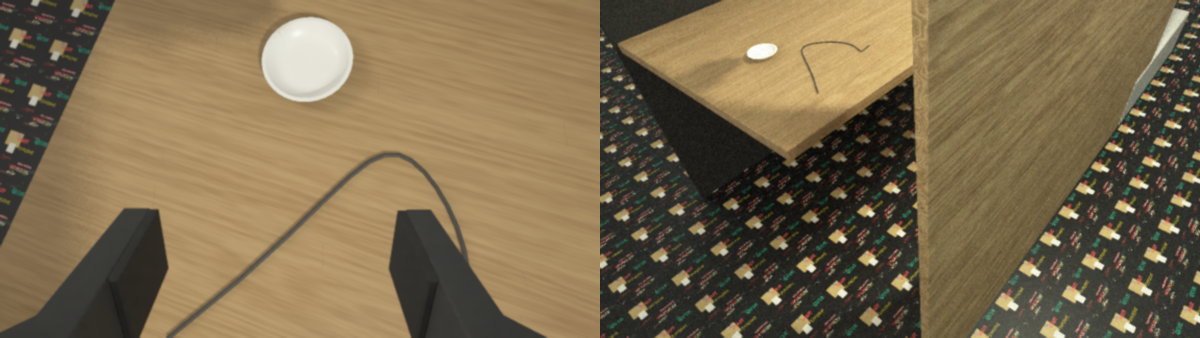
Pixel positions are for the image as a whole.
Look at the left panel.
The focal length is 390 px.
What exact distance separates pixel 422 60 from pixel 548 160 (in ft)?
0.42

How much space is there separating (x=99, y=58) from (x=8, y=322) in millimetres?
246

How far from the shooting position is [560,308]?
11.27 inches

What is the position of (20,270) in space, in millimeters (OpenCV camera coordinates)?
(-242, 87, 336)

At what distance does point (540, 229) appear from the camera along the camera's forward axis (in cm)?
29.9

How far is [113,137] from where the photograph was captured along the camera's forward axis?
353mm

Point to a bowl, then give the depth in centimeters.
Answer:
[306,59], 34.5 centimeters

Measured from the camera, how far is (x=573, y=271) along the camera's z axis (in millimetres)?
290

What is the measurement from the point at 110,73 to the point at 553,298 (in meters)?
0.42

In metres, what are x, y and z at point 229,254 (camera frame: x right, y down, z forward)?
(-0.058, 0.071, 0.320)

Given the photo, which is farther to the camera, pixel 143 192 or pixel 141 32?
pixel 141 32

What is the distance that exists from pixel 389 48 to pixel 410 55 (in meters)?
0.02

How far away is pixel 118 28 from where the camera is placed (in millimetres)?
377

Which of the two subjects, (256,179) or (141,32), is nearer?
(256,179)

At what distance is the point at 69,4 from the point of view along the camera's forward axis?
1.21 m

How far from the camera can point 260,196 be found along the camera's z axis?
1.074 feet

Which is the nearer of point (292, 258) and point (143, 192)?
point (292, 258)

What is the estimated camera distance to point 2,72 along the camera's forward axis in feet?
3.89
